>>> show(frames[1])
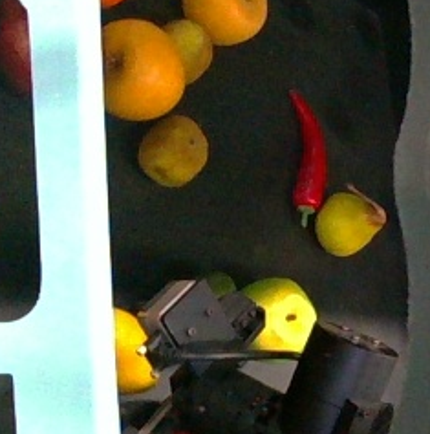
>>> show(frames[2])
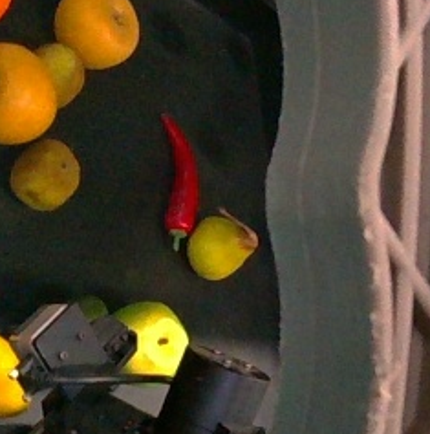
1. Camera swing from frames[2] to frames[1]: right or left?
left
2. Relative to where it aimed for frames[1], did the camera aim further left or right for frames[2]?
right
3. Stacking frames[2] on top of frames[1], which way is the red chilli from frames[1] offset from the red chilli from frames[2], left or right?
right
